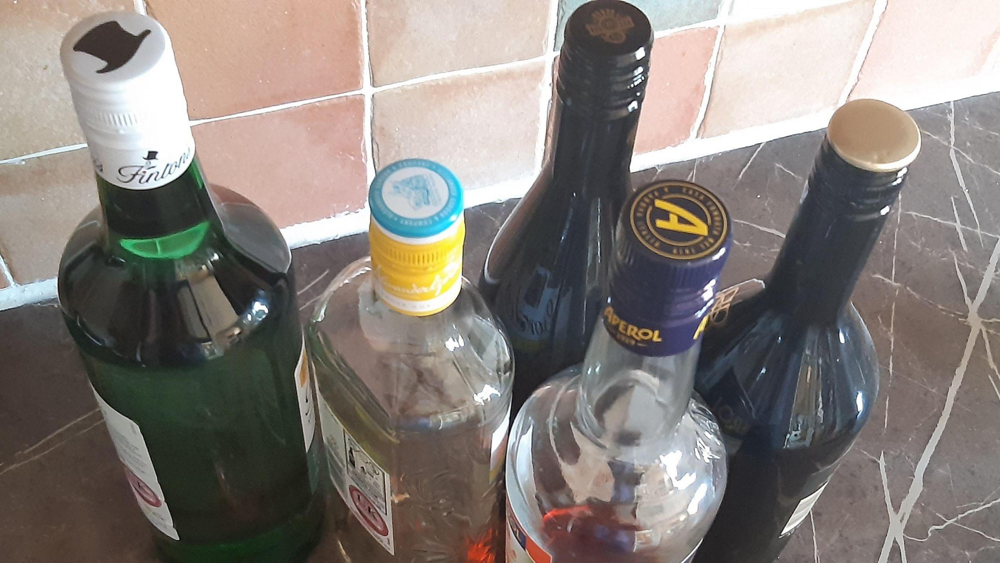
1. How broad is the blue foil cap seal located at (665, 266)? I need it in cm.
2.9 centimeters
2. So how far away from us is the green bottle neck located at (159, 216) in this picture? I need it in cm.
46.4 centimeters
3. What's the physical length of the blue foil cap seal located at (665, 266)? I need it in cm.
4.9 centimeters
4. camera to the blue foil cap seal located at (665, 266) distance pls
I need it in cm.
38.9 centimeters
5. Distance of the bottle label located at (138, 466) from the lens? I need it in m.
0.524 meters
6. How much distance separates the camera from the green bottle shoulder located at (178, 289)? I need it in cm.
47.9 centimeters
